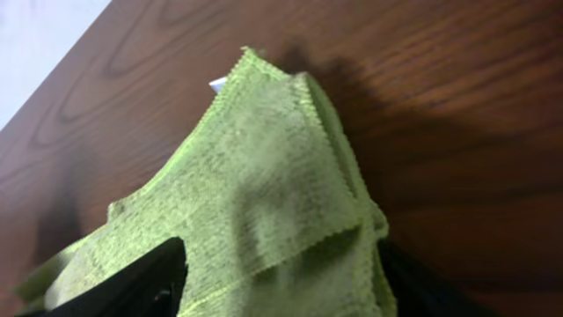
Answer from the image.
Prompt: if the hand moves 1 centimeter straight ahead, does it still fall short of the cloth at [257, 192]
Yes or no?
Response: Yes

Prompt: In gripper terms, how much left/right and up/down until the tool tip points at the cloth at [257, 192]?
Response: 0.9 centimeters to the left / 1.0 centimeters up

